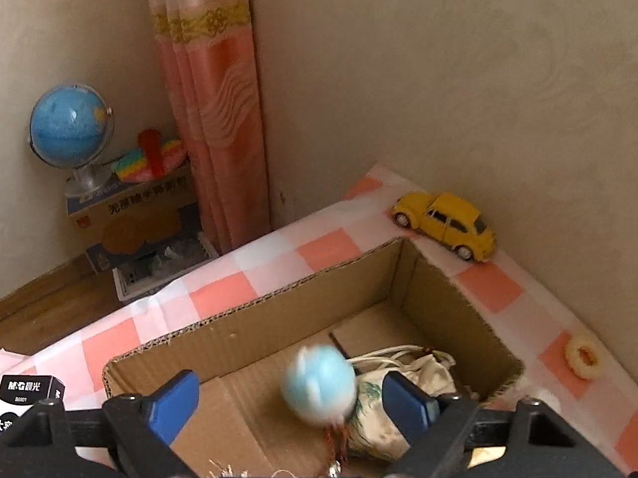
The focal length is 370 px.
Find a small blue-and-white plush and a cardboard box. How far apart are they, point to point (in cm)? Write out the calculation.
Small blue-and-white plush: pixel (318, 389), depth ~ 20.7 cm
Cardboard box: pixel (121, 223), depth ~ 84.4 cm
Offset across the image ~ 48.7 cm
Depth offset = 84.4 - 20.7 = 63.7 cm
Straight-line distance = sqrt(offset across the image**2 + depth offset**2) = sqrt(48.7**2 + 63.7**2) = 80.2 cm
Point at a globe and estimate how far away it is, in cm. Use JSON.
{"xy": [71, 119], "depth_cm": 65.4}
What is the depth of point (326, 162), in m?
0.60
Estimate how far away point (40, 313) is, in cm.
101.8
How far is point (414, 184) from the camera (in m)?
0.44
